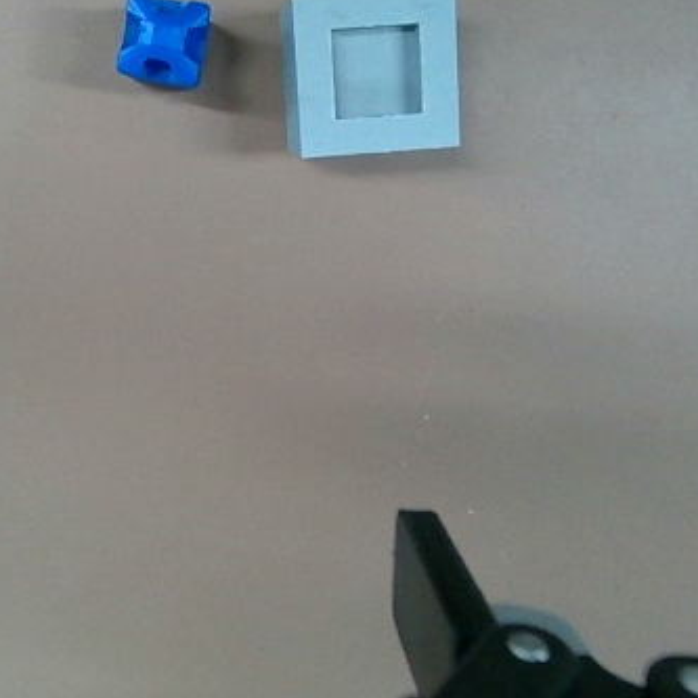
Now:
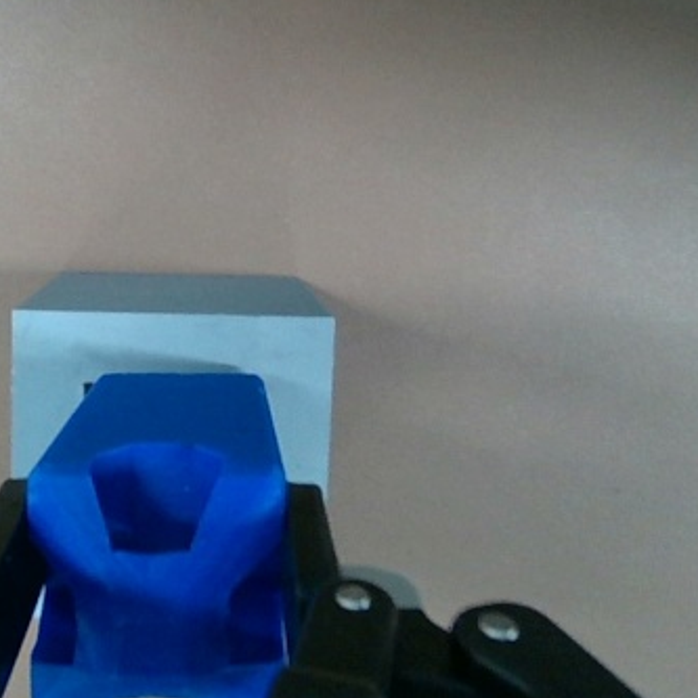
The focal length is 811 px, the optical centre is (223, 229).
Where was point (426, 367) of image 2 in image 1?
[494, 51]
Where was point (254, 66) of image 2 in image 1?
out of view
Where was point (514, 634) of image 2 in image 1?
on the gripper
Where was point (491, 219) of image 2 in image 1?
out of view
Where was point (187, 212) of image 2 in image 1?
out of view
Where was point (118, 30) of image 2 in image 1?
out of view
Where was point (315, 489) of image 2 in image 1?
on the gripper
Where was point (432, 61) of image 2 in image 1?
out of view
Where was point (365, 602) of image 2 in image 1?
on the gripper
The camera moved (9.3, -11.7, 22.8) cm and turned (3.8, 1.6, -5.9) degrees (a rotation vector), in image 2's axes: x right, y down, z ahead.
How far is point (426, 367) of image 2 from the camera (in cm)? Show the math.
Same point in image 1: (494, 51)
Lens distortion: small
With the camera's turn undone = (494, 51) rotated by (-3.8, -1.6, 5.9) degrees = (480, 135)
Disparity in y = 135 − 367 = -232 px
Pixels from centre = 135 − 229 = -94 px
Depth = (focal length × move down − pixels from centre × move ahead) / disparity = (811 × (-11.7) − (-94) × 22.8) / (-232) = (-9488.7 − (-2143.2)) / (-232) = -7345.5 / (-232) = 31.7 cm
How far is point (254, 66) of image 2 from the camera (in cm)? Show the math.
Same point in image 1: out of view, so can't triangulate
Depth by eye ≈ 29.9 cm
